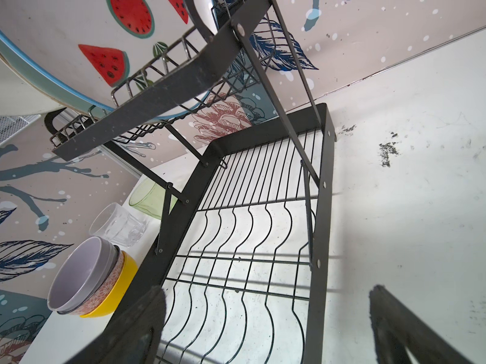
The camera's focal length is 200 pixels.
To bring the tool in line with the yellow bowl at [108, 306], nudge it left.
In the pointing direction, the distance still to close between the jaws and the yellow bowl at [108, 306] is 0.164 meters.
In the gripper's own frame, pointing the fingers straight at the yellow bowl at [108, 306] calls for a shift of 0.275 meters to the left and 0.257 meters down.
